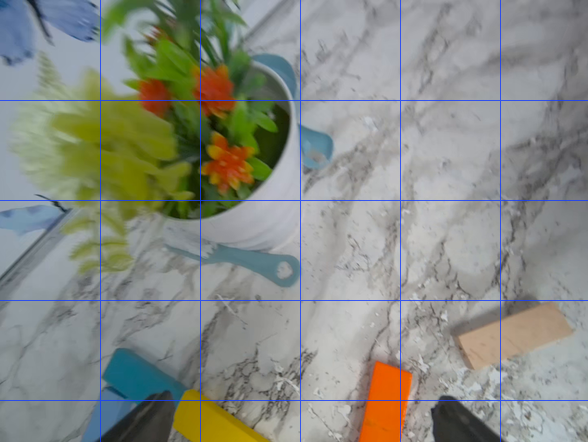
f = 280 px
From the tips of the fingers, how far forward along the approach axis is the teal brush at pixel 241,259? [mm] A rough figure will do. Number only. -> 190
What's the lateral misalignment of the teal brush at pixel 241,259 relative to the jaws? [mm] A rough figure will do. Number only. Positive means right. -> -58
